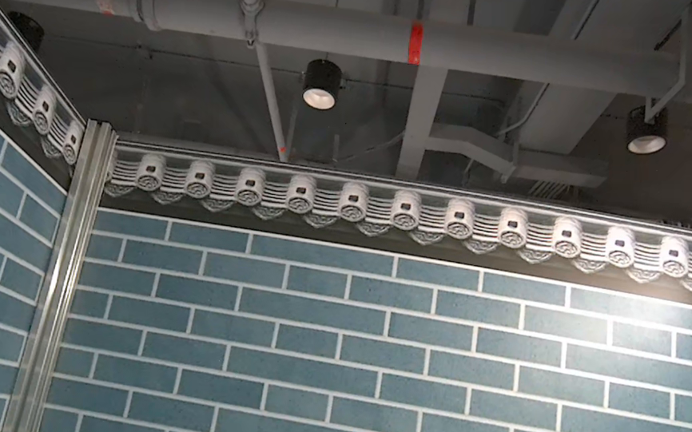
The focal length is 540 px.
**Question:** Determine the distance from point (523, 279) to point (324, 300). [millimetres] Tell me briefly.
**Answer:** About 290 millimetres apart.

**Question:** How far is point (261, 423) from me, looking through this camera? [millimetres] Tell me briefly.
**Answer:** Approximately 710 millimetres.

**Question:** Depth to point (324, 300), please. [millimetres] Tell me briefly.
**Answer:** That's 763 millimetres.

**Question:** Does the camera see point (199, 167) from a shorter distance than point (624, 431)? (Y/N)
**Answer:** N

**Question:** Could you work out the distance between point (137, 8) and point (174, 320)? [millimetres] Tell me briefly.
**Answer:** 1973 millimetres or so.

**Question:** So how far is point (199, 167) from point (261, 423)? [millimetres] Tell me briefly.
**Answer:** Around 372 millimetres.

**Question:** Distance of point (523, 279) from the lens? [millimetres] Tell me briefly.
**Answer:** The depth is 779 millimetres.

